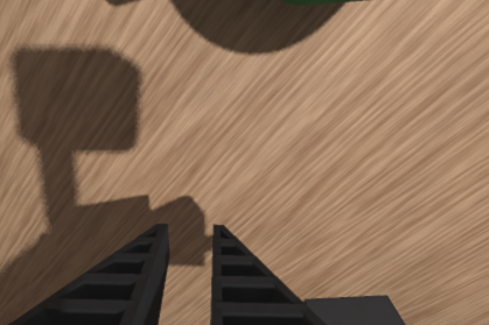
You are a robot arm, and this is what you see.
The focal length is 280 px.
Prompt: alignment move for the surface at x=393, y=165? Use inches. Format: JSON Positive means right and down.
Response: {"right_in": 5, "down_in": 0}

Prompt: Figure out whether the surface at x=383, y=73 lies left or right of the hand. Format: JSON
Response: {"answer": "right"}

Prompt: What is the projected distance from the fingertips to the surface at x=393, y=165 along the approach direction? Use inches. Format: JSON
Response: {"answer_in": 2}

